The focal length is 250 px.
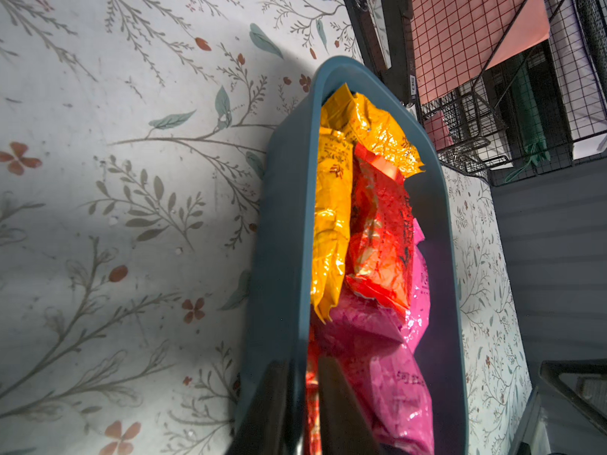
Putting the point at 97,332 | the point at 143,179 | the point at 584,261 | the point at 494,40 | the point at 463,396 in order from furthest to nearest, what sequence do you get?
1. the point at 584,261
2. the point at 494,40
3. the point at 463,396
4. the point at 143,179
5. the point at 97,332

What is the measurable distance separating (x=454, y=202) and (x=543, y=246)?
342mm

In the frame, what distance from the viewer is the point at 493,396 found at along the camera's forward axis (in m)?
0.399

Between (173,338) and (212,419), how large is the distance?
0.146 ft

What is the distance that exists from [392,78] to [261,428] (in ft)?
1.076

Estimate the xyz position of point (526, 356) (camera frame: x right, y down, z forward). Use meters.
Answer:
(0.513, 0.280, 0.597)

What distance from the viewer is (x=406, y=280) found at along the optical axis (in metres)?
0.144

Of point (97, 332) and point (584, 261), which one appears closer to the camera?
point (97, 332)

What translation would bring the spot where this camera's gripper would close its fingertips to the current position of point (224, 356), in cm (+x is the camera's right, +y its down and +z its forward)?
(-4.1, 1.5, 4.2)

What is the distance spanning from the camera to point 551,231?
576 mm

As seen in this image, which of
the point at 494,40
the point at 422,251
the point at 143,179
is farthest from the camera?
the point at 494,40

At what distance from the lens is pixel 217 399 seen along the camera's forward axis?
131 millimetres

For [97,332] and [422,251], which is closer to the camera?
[97,332]

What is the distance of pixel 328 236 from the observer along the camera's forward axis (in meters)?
0.120

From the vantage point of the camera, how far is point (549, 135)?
42.6 centimetres

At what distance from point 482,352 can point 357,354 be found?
39.9cm

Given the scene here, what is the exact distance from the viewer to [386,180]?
163mm

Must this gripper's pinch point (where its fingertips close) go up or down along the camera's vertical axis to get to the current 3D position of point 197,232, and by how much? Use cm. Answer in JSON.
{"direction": "up", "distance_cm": 4.8}

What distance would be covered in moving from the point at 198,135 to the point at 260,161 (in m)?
0.042

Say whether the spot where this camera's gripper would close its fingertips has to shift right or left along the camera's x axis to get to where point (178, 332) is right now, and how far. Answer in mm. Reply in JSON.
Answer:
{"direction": "left", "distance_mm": 60}

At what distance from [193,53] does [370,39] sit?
228mm

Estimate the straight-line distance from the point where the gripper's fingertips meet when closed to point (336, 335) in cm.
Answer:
3.8

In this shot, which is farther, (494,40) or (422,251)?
(494,40)

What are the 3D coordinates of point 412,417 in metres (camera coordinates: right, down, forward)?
(0.045, 0.074, 0.106)

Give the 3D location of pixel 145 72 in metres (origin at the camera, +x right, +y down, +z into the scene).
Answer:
(-0.084, -0.076, 0.133)

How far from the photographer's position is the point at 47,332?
94mm

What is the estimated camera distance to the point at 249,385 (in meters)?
0.130
